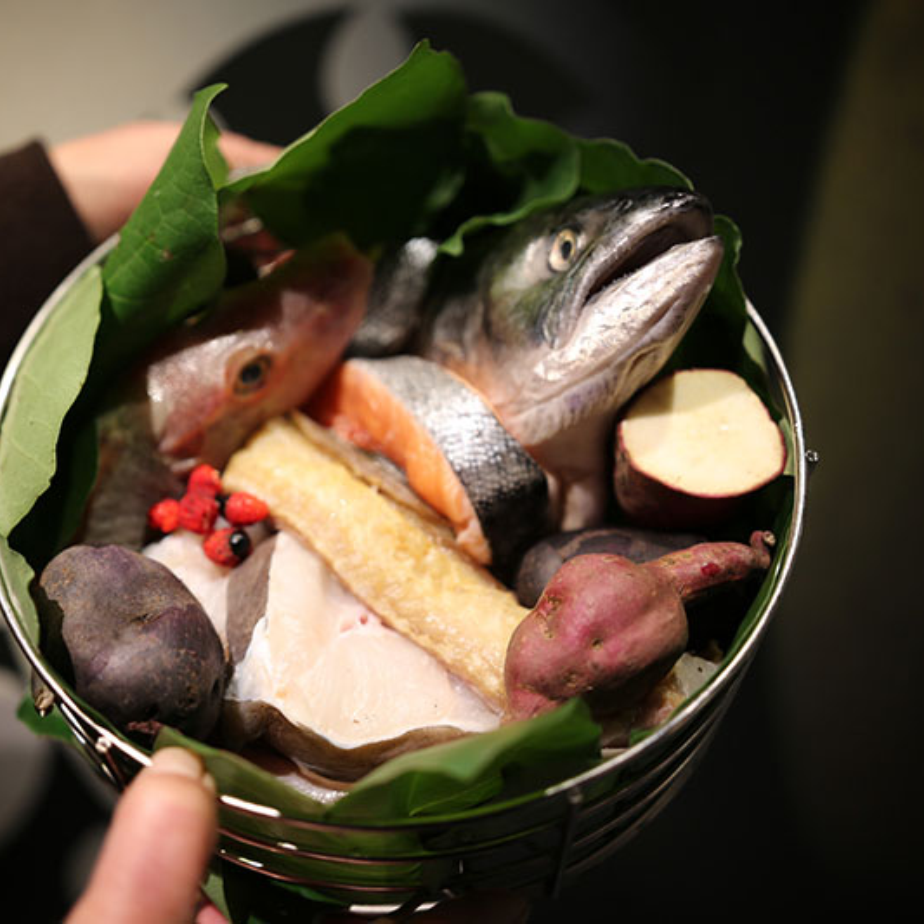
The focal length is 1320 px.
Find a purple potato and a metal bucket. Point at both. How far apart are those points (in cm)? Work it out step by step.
Purple potato: pixel (134, 640), depth ≈ 40.3 cm
Metal bucket: pixel (465, 836), depth ≈ 39.2 cm
Difference across the image ≈ 11.5 cm
Depth difference = 40.3 - 39.2 = 1.1 cm
Straight-line distance = √(difference across the image² + depth difference²) = √(11.5² + 1.1²) = 11.6 cm
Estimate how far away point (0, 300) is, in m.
0.562
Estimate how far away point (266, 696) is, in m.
0.426
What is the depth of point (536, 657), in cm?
40.0
